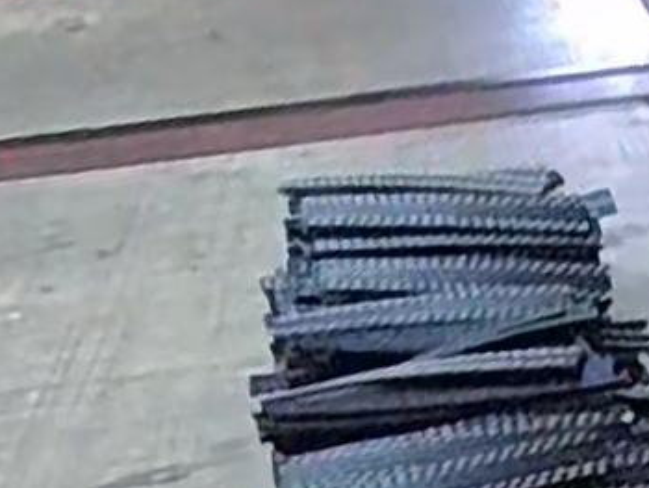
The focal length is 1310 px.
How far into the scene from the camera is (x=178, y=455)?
0.434 m

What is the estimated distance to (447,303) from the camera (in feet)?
1.326

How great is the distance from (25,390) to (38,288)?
96mm

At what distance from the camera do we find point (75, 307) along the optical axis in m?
0.552

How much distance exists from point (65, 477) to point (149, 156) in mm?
326

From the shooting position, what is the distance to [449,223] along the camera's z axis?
1.394 feet

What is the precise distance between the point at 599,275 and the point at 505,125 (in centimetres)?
26.5

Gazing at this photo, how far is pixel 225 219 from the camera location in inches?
24.36

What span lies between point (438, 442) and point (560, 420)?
0.108 feet

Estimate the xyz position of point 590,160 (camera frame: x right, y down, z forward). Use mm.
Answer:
(122, -39, 600)

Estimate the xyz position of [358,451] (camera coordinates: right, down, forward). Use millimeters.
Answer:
(9, 55, 344)

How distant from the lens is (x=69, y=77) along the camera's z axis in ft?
3.208

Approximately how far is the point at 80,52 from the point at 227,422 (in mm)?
620

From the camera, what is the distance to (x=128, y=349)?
504 mm

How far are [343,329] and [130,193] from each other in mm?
286

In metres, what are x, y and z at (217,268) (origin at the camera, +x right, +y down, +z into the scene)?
(-0.044, 0.011, 0.560)

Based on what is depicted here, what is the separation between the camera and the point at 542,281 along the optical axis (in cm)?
40.6

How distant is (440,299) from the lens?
15.98 inches
